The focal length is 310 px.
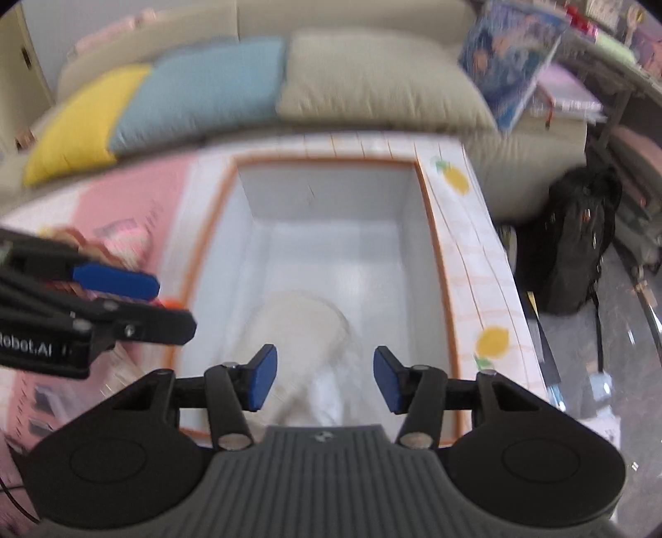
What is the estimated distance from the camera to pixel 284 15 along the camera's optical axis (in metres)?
0.85

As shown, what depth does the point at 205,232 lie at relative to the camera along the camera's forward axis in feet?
0.92

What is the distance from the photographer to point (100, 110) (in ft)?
1.81

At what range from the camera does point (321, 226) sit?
1.383ft

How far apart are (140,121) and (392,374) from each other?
2.341 feet

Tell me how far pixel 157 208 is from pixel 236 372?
0.48 m

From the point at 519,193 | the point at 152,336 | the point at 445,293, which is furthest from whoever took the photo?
the point at 519,193

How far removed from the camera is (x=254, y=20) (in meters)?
0.85

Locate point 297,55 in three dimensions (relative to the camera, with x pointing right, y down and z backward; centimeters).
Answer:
(-6.7, -50.2, -56.2)

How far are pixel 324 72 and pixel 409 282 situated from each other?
451mm

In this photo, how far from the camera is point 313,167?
13.69 inches

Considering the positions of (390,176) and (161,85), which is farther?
(161,85)

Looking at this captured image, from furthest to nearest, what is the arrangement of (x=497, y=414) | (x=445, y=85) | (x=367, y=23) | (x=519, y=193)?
(x=367, y=23), (x=519, y=193), (x=445, y=85), (x=497, y=414)

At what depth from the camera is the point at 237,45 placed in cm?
61.7

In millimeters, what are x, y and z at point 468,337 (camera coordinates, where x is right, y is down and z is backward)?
(166, 68, -332)

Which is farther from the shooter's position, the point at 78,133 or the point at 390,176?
the point at 78,133

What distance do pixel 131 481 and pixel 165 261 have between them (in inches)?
16.61

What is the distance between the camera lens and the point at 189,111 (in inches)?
20.78

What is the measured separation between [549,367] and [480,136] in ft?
1.70

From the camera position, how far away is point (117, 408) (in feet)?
0.20

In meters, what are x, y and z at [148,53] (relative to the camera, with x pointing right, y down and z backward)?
(-0.742, -0.938, -0.866)

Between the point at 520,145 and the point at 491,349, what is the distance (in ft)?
1.91
